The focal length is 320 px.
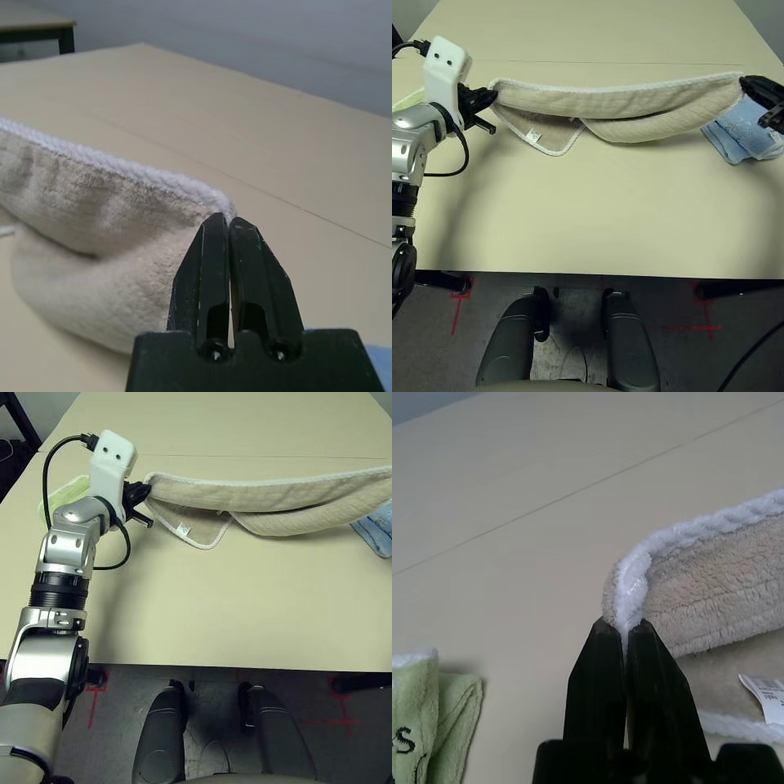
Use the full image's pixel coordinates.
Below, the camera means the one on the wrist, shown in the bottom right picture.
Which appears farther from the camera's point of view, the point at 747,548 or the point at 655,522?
the point at 655,522

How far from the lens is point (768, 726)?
0.17m

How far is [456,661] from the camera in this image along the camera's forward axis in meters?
0.27

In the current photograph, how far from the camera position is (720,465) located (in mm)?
370

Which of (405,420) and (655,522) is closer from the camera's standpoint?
(655,522)

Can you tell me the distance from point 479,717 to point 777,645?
0.704ft

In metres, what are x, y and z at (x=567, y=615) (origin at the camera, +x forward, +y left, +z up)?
(0.274, 0.017, -0.024)

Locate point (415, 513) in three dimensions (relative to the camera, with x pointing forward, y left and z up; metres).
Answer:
(0.445, 0.239, 0.103)

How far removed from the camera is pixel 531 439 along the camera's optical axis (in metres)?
0.52

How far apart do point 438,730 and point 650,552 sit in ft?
0.58

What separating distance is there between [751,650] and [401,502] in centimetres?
49.4

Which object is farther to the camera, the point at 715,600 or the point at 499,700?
the point at 499,700

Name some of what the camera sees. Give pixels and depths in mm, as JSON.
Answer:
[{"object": "white label", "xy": [773, 698], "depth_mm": 177}]

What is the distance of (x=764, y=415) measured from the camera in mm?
422

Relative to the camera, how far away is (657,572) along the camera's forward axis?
0.12 meters

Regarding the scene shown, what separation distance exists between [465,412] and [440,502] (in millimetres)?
342

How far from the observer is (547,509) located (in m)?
0.38

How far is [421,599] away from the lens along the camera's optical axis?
327 millimetres
